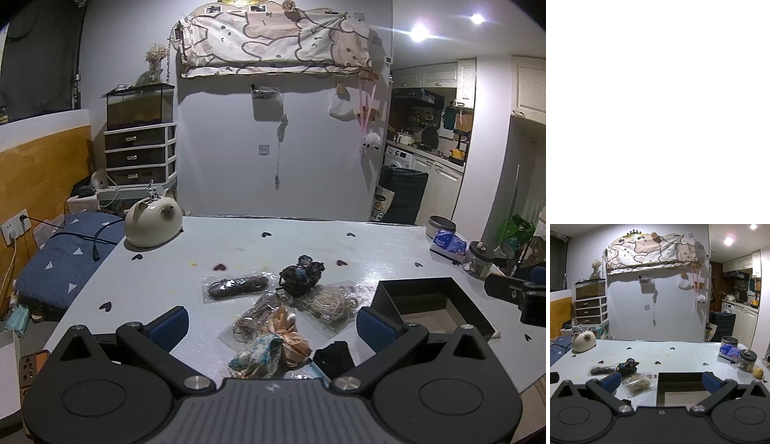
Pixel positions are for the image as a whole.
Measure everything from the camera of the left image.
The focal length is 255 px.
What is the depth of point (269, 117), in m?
1.186
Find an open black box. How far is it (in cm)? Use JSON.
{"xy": [432, 307], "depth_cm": 46.7}
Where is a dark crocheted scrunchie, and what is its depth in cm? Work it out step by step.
Pixel: (302, 275)
Edge pixels: (283, 289), (320, 262)
Size in the image = sqrt((320 - 283)^2 + (289 - 262)^2) = 46 px
True size: about 8.9 cm
Depth = focal length * true size / size in the image = 255 * 8.9 / 46 = 49.3 cm
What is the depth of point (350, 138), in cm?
124.9
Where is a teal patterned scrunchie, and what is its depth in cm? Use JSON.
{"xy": [258, 353], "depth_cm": 30.2}
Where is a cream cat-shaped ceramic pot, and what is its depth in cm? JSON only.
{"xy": [152, 224], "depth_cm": 59.3}
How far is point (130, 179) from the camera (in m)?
1.060
